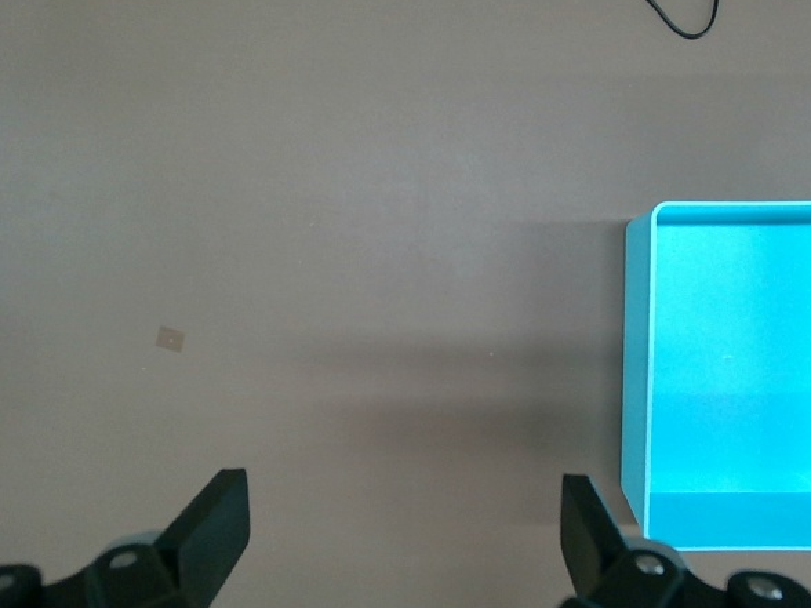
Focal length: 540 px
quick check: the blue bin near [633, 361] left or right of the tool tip right
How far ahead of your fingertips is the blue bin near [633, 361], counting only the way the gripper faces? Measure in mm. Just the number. 362
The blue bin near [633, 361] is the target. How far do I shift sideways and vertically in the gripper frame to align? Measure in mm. 203 to the right, 51 down
